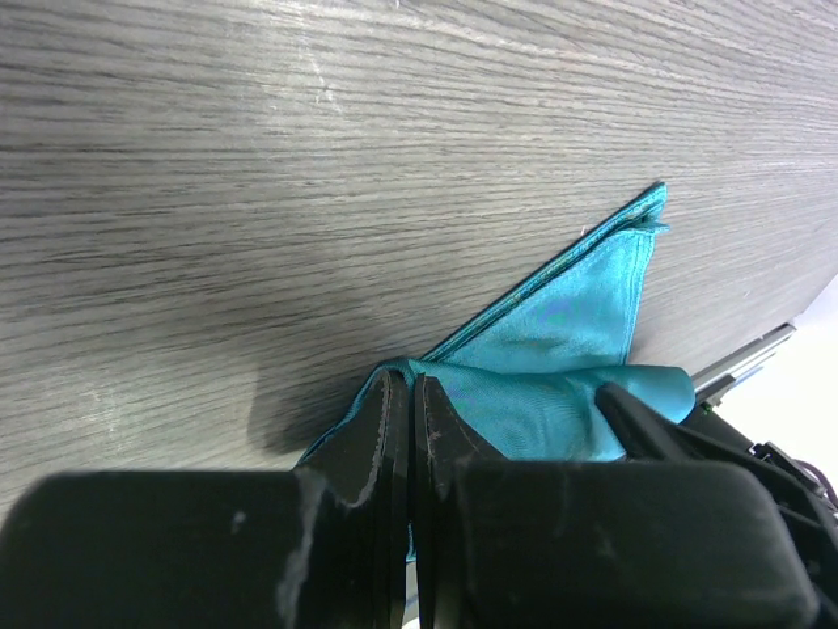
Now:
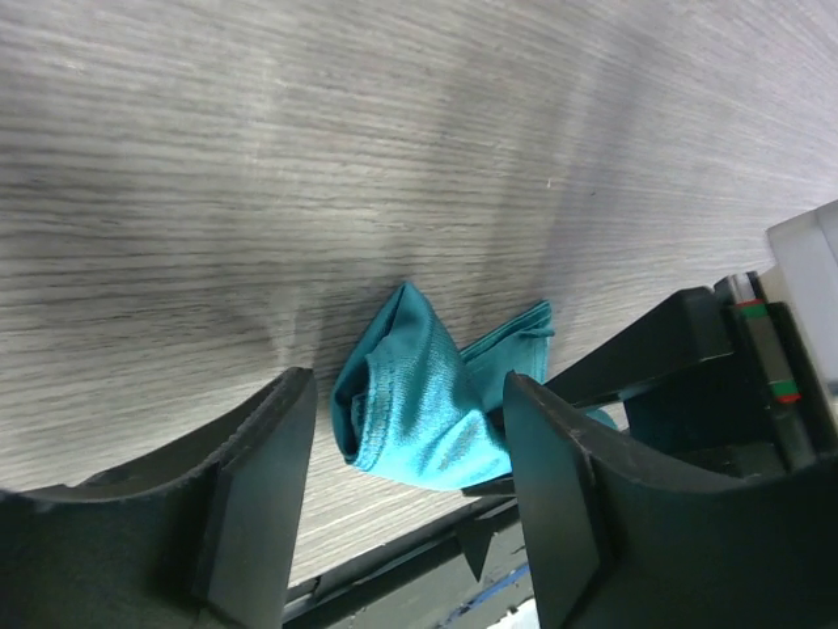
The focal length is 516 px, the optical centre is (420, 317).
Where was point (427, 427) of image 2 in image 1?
moved
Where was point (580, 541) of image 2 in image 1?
on the gripper
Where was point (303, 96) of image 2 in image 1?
[273, 214]
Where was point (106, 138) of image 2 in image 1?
[2, 321]
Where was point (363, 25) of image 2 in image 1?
[357, 115]
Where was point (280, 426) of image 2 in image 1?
on the gripper
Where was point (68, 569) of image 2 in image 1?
on the gripper
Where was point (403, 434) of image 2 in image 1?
moved
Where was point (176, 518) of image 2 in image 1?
on the gripper
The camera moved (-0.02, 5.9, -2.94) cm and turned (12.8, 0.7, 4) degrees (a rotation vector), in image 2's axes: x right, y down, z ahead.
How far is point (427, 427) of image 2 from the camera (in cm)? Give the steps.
In image 1: it moved, so can't triangulate
Depth by eye ≈ 17.0 cm
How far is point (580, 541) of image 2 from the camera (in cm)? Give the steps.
In image 1: it moves with the camera, so can't triangulate
Depth by eye ≈ 8.0 cm
